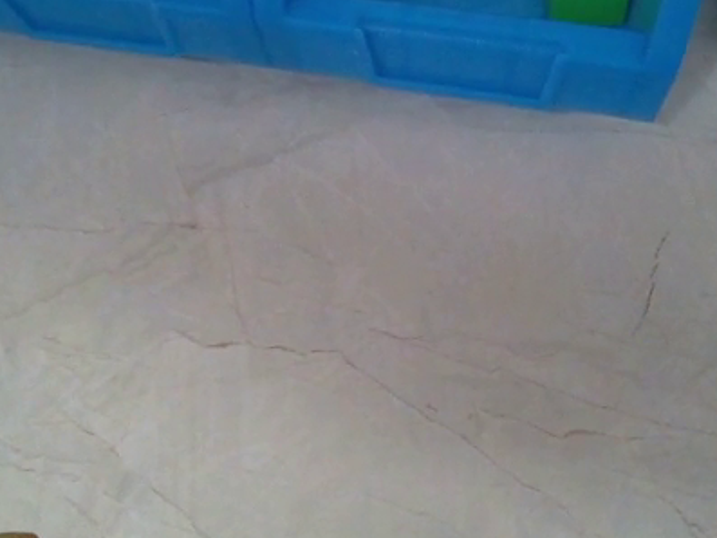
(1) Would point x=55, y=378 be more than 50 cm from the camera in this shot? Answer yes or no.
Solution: No
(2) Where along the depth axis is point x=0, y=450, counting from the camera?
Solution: Around 27.7 cm
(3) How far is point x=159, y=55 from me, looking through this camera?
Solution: Around 31.0 cm
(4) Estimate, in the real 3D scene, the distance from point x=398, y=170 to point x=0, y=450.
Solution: Around 19.3 cm
